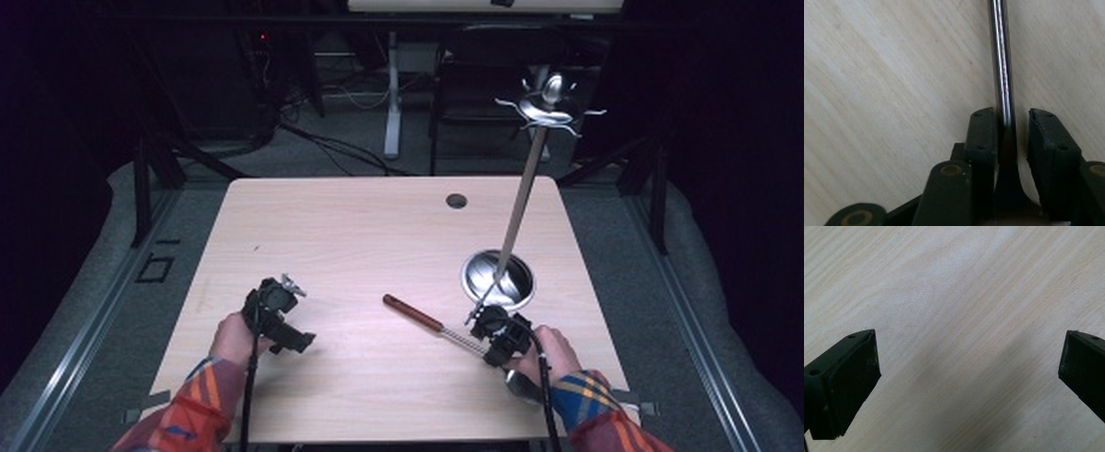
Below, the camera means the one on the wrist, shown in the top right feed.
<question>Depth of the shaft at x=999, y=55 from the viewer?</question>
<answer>The shaft at x=999, y=55 sits about 0.100 m away.</answer>
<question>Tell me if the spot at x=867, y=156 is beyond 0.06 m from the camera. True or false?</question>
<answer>True.</answer>
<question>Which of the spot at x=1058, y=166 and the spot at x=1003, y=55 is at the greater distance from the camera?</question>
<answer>The spot at x=1003, y=55 is further away.</answer>
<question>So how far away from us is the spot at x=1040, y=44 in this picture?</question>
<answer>The spot at x=1040, y=44 sits about 0.104 m away.</answer>
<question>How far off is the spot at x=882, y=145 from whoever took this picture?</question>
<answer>0.118 m or so.</answer>
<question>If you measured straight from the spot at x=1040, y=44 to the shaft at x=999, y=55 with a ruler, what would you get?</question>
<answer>I'd say 0.019 m.</answer>
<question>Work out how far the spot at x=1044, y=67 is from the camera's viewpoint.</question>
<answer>About 0.105 m.</answer>
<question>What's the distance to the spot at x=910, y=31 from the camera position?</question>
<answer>About 0.109 m.</answer>
